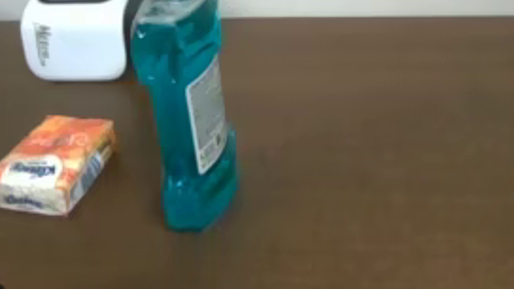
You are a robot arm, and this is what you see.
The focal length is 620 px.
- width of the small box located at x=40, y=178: 8 centimeters
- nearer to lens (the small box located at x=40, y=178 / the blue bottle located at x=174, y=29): the blue bottle
